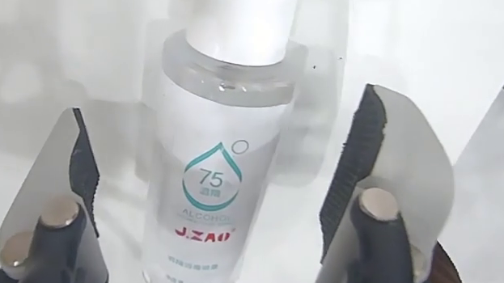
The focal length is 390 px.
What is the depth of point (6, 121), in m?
0.145
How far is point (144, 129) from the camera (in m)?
0.144
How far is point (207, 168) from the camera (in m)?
0.105
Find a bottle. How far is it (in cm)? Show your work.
Position in the image: (226, 83)
Opposite edges: (163, 65), (294, 83)
Apparent span = √((294 - 163)² + (83 - 65)²) = 132 px
Actual span ≈ 3.5 cm
Distance from the camera = focal length × actual span / apparent span = 390 × 3.5 / 132 = 10.3 cm
